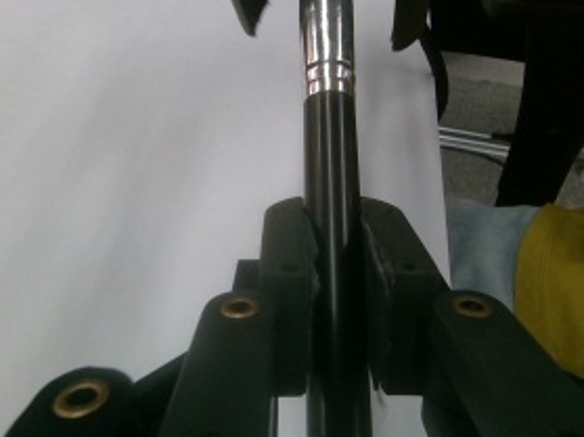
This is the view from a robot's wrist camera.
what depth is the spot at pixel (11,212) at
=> 23.9 centimetres or so.
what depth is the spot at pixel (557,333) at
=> 25.8 centimetres or so.
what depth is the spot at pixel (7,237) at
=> 22.9 centimetres or so.
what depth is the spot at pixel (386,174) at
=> 28.9 centimetres or so.
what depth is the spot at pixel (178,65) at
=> 33.5 centimetres or so.
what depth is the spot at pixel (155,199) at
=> 25.6 centimetres or so.
